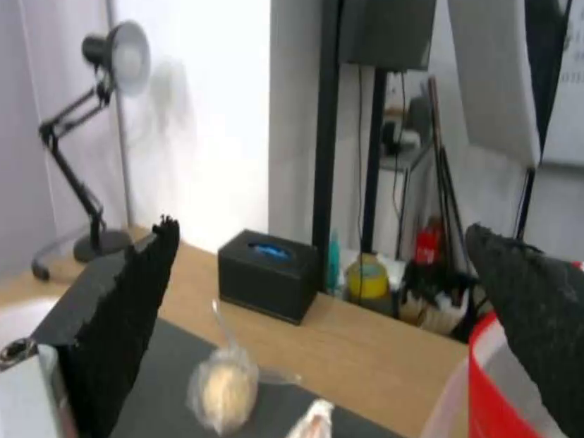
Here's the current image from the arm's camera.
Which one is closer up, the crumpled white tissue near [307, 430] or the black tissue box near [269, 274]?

the crumpled white tissue

